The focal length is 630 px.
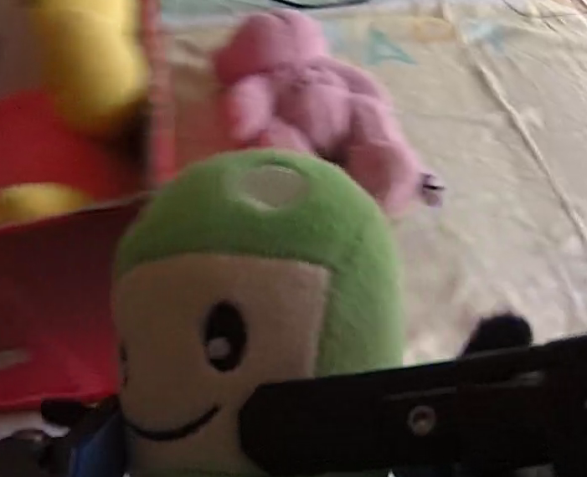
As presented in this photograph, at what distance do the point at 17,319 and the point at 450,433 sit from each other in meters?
0.164

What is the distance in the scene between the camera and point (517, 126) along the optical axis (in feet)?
1.269

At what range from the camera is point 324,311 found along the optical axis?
113mm

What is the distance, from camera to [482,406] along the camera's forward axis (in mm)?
87

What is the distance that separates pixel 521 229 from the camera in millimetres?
335

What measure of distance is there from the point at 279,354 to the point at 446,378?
0.110 ft

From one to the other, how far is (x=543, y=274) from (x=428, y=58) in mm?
185

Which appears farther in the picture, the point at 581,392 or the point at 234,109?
the point at 234,109

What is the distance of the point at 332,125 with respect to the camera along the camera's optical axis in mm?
330

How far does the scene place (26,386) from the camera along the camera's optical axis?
0.242 m

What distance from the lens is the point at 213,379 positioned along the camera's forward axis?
0.115 meters

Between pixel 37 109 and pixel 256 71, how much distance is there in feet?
0.542

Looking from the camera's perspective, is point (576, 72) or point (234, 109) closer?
point (234, 109)

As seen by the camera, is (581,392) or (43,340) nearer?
(581,392)

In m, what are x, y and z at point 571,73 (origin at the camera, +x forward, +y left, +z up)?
(0.426, -0.209, 0.125)

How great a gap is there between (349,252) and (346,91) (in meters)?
0.240

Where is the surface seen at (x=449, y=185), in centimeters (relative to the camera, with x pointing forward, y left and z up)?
(35.3, -9.0, 3.1)

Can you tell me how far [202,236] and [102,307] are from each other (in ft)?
0.337

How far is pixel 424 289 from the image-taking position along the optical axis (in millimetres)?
310

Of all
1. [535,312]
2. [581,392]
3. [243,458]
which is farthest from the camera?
[535,312]

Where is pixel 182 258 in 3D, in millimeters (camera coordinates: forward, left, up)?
(119, 21, -4)

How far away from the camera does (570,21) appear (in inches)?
18.47

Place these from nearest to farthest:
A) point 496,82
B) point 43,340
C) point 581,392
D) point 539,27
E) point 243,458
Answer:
point 581,392 → point 243,458 → point 43,340 → point 496,82 → point 539,27
